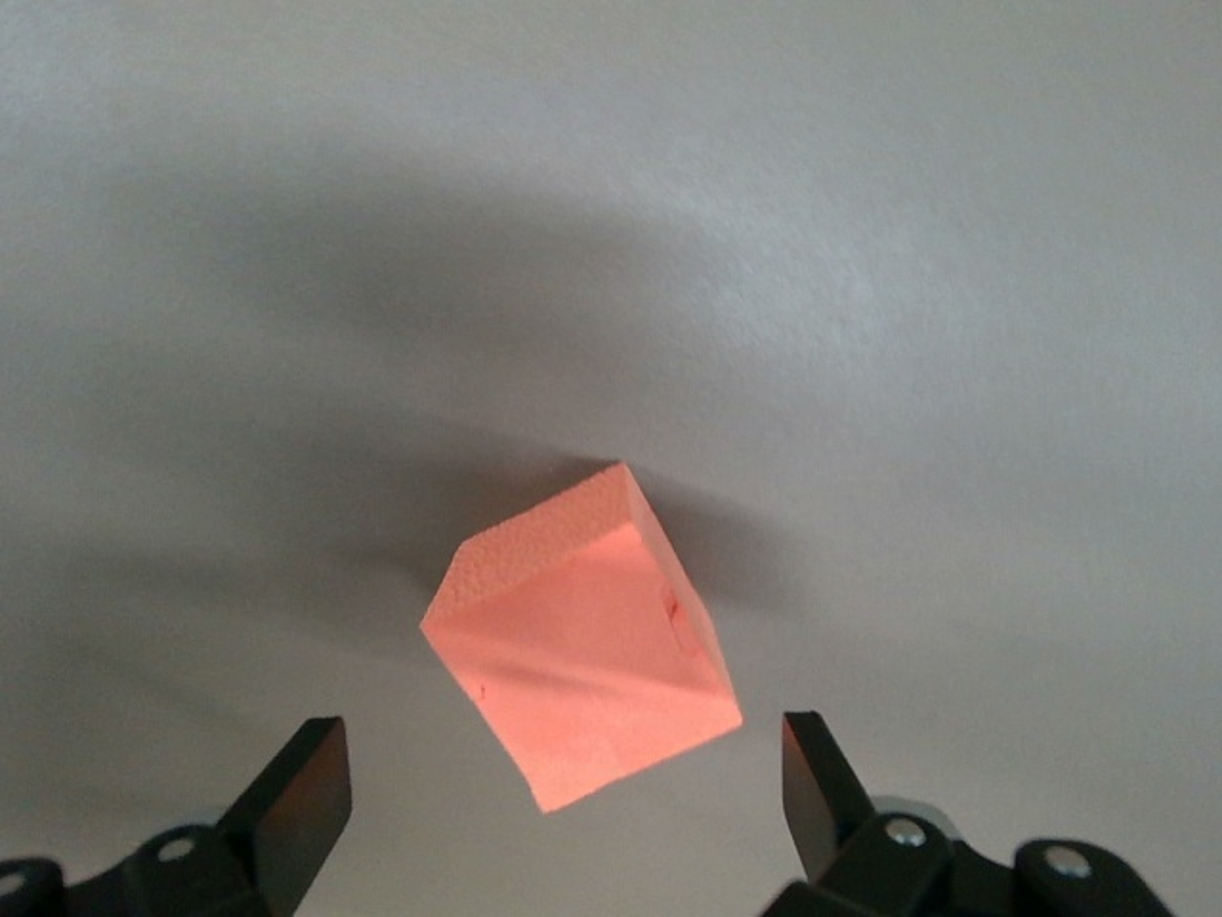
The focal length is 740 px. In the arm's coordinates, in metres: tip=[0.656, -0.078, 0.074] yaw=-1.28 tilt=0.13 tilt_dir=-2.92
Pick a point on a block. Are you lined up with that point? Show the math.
Block: pixel (583, 640)
Where the gripper would land: (572, 678)
Gap right in the picture ≈ 0.003 m
Gap up in the picture ≈ 0.011 m
Picture right, in the arm's axes = (cos(yaw), sin(yaw)) = (cos(-1.28), sin(-1.28)) = (0.287, -0.958)
Picture up, in the arm's axes = (-sin(yaw), cos(yaw)) = (0.958, 0.287)
Move = gap right · picture right + gap up · picture up = 0.003 · (0.287, -0.958) + 0.011 · (0.958, 0.287) = (0.011, 0.000) m
New position = tip + move = (0.656, -0.078) + (0.011, 0.000) = (0.667, -0.078) m
Distance to move = √(0.011² + 0.000²) = 0.011 m
Lined up (within 0.02 m)? 0.011 < 0.02, so yes
